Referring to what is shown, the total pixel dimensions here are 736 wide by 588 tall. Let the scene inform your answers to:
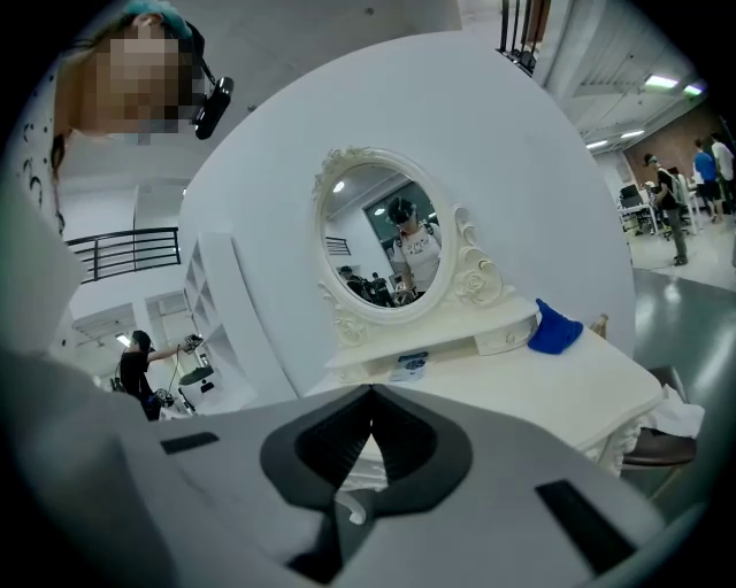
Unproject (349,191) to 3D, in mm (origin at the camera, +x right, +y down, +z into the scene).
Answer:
(-82, -418, 619)

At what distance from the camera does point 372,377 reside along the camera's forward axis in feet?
1.970

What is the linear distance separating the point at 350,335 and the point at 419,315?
0.308 metres

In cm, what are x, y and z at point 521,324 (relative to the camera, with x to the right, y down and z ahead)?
(37.9, 6.8, 35.1)

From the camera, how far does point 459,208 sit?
45.3 centimetres

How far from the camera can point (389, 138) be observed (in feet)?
1.655

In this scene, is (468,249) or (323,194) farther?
(323,194)

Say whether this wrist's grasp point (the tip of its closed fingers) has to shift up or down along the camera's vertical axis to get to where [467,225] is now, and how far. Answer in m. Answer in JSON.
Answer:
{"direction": "up", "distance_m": 0.268}

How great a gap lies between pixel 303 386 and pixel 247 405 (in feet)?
1.239

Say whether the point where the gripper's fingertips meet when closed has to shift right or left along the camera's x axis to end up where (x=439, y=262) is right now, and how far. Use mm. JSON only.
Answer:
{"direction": "right", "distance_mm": 233}

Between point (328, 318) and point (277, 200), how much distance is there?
2.295 ft

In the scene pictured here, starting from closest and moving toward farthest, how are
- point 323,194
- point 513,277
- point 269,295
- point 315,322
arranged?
point 513,277 < point 323,194 < point 315,322 < point 269,295

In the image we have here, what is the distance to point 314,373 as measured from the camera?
0.970 meters

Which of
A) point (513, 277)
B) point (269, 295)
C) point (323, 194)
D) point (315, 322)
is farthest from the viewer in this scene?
point (269, 295)

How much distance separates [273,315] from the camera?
1022mm

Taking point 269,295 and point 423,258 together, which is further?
point 269,295

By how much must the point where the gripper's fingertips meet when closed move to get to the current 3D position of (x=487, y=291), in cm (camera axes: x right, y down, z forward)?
(36.4, -7.2, 36.5)

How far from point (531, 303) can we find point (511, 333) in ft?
0.343

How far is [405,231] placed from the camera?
577mm

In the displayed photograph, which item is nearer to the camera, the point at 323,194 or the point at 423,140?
the point at 423,140

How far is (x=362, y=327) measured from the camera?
2.274 ft

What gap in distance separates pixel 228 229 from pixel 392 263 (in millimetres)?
1387

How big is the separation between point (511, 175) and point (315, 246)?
0.767 m

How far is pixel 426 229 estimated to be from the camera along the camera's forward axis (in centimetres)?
54.2

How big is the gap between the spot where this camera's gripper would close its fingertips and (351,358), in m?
0.561

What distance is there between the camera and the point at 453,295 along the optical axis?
0.524 m

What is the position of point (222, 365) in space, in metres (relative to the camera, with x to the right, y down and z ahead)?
(-1.365, 0.637, 1.265)
